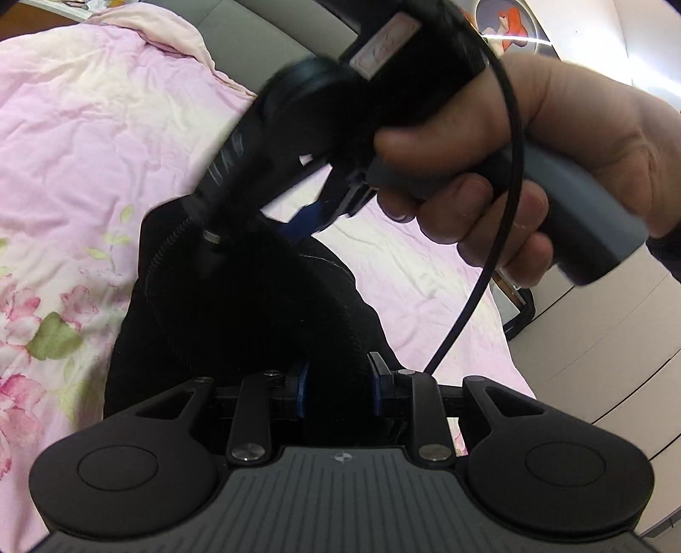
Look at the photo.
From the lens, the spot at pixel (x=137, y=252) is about 25.6 centimetres away.
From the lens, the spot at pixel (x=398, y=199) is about 13.1 centimetres away.
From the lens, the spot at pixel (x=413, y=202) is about 13.0 centimetres away.
